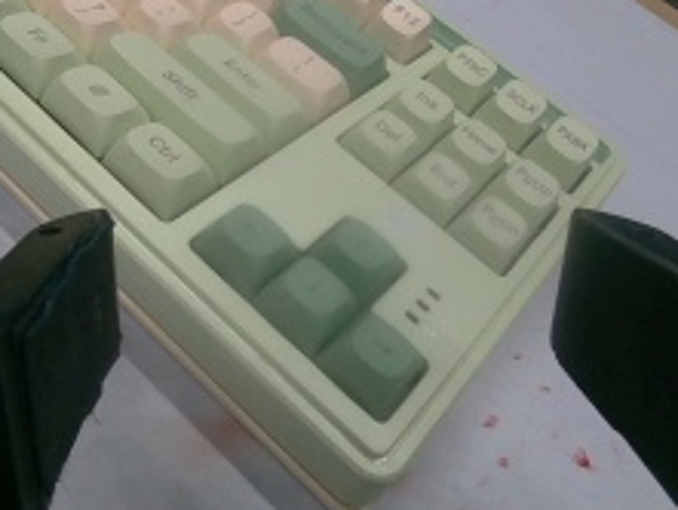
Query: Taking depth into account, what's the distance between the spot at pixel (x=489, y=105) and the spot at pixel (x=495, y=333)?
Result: 7.8 cm
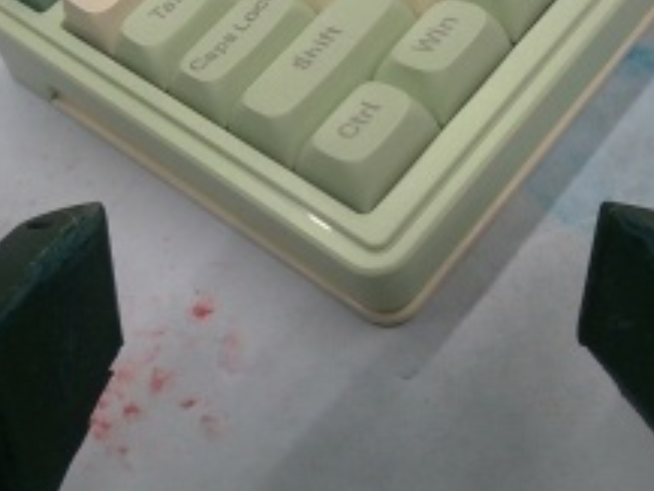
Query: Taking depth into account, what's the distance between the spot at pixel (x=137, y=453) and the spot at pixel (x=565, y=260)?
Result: 9.4 cm
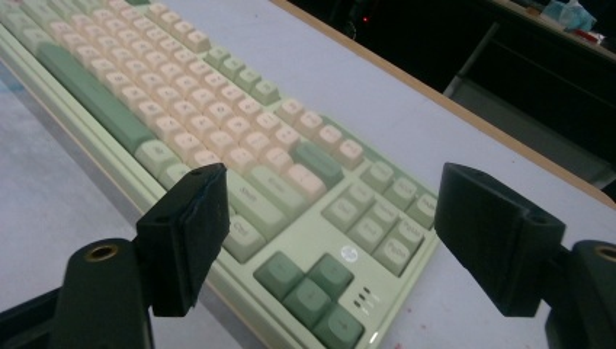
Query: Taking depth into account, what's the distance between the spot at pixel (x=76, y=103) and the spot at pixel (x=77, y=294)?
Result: 19.4 cm
